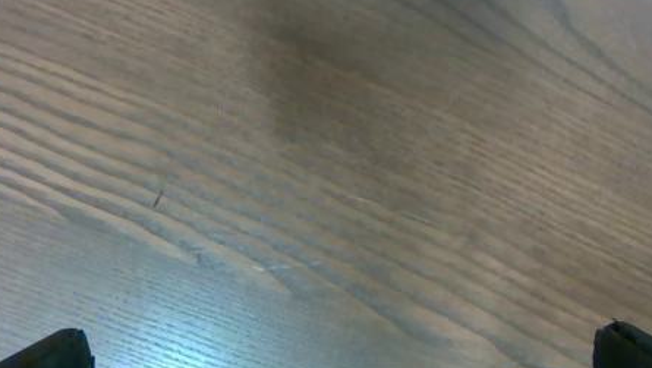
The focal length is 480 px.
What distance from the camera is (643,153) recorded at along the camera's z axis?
320mm

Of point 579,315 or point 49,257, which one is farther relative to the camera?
point 579,315

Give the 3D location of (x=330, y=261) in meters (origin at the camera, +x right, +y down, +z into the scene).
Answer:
(0.003, 0.048, 0.294)

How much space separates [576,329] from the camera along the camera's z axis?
309mm

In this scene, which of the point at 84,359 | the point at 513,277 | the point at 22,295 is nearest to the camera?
the point at 84,359

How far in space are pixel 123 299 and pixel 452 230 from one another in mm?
202

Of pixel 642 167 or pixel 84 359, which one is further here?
pixel 642 167

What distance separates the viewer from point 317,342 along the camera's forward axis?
0.957ft

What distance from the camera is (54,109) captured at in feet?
0.92

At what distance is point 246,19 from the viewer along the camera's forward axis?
0.968ft

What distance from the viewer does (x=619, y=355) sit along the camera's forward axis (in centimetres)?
7.8

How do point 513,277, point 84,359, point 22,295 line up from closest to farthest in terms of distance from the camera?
point 84,359 → point 22,295 → point 513,277

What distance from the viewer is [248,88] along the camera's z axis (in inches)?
11.55

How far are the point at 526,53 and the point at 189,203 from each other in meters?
0.24

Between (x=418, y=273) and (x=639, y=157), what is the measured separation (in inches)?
7.11

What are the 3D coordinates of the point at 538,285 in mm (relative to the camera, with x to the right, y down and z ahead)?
(142, 67, 308)

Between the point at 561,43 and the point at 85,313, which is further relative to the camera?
the point at 561,43

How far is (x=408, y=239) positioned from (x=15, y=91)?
0.24m

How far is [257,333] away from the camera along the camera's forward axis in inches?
11.35

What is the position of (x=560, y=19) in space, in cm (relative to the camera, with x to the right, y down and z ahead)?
(16.3, -11.4, 31.8)

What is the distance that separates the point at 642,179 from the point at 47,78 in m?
0.39

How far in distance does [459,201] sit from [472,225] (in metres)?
0.02

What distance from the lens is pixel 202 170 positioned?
0.29m
